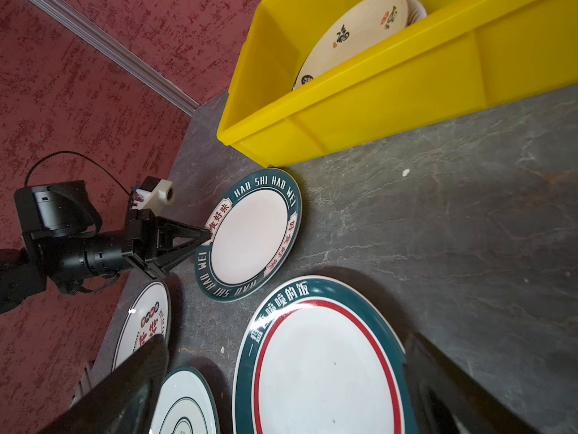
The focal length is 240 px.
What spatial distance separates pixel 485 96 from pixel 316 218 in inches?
6.82

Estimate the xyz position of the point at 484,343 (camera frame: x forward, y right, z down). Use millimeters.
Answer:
(158, 123, 74)

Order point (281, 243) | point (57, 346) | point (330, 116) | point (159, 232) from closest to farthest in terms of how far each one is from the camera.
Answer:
point (330, 116) < point (281, 243) < point (159, 232) < point (57, 346)

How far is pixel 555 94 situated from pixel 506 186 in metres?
0.069

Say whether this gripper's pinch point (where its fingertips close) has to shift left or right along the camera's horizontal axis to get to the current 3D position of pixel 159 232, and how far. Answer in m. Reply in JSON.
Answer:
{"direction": "left", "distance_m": 0.183}

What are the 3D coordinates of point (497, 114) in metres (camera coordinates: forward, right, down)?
(0.196, 0.165, -0.075)

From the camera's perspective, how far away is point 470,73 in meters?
0.169

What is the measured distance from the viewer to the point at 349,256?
0.239 metres

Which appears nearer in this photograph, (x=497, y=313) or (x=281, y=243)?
(x=497, y=313)

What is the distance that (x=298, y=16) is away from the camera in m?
0.356

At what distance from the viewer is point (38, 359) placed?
547 mm

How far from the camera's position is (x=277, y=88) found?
1.228 ft

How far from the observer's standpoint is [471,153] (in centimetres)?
19.9

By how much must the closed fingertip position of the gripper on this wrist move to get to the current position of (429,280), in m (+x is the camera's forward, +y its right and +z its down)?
(0.093, 0.109, -0.004)

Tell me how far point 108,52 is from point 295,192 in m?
0.698

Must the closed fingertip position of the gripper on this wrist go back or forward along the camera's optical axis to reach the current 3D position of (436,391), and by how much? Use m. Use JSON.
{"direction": "back", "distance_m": 0.018}

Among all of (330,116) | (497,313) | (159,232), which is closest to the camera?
(497,313)

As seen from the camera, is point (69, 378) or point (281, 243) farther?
point (69, 378)

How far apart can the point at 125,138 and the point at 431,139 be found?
29.48 inches

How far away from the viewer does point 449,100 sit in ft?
0.642

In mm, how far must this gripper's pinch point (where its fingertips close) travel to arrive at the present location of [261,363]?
185

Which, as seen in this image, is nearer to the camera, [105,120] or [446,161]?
[446,161]

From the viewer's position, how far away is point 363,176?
259mm

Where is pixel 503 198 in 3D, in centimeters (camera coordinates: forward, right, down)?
(17.7, 15.2, -1.2)

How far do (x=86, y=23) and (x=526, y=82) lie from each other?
0.856 m

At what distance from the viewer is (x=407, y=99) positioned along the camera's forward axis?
200 millimetres

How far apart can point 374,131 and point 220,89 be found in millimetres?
590
